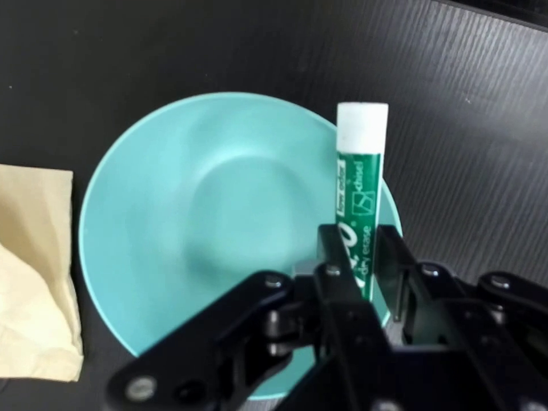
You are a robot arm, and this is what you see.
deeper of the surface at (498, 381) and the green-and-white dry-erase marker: green-and-white dry-erase marker
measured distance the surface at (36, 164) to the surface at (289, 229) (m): 0.188
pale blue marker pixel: pale blue marker not visible
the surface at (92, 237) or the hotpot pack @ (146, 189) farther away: no hotpot pack in view
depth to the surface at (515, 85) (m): 0.252
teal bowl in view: true
